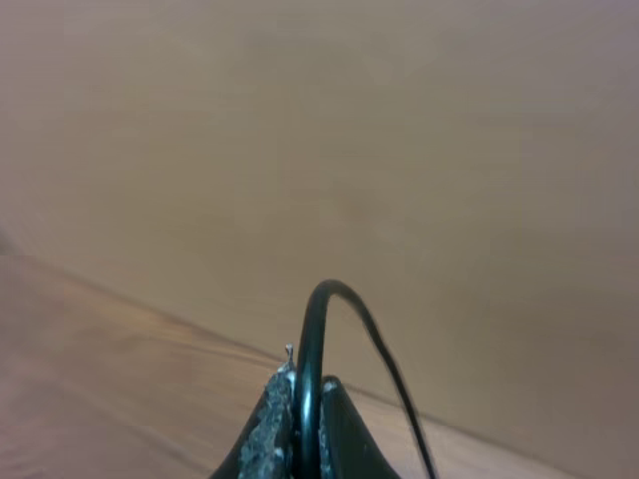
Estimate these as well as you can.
**Question:** Distance of the surface at (216, 357) from the lens?
**Answer:** I'd estimate 63.5 cm.

**Question:** the surface at (204, 149) further from lens than the surface at (353, 157)
(Y/N)
**Answer:** Y

**Question:** Which would the camera see as farther away: the surface at (120, 346) or the surface at (348, 331)?
**Answer:** The surface at (120, 346) is farther.

**Question:** How far off is the surface at (35, 73) from whoever took this picture?
**Answer:** The depth is 47.3 cm.

**Question:** How far from the surface at (204, 149) is the surface at (120, 346)?
**Answer:** About 41.9 cm.

